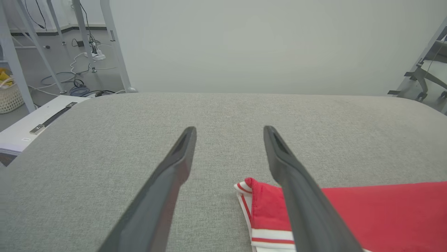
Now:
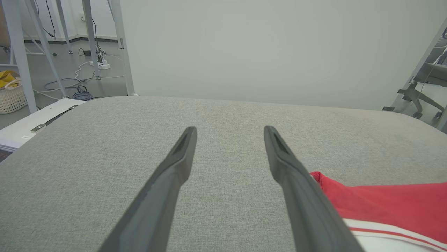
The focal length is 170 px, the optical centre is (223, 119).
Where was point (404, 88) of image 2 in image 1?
[412, 70]
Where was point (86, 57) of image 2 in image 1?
[80, 48]
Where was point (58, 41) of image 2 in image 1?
[49, 32]
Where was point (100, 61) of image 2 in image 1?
[94, 51]
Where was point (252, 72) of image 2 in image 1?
[252, 59]
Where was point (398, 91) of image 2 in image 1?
[406, 74]
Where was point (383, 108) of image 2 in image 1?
[388, 92]
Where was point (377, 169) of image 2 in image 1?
[384, 166]
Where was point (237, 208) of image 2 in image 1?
[239, 217]
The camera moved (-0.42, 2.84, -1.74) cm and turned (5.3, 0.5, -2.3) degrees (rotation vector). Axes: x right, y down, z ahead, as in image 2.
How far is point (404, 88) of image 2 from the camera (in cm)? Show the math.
Same point in image 1: (412, 70)
Lens distortion: too large to triangulate
Depth: about 72.6 cm
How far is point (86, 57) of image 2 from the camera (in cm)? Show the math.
Same point in image 1: (80, 48)
Lens distortion: small
With the camera's turn undone = (80, 48) rotated by (-5.3, -0.5, 2.3) degrees = (85, 60)
Disparity in y = 60 - 57 = 3 px, too small to triangulate
Depth: about 194.3 cm
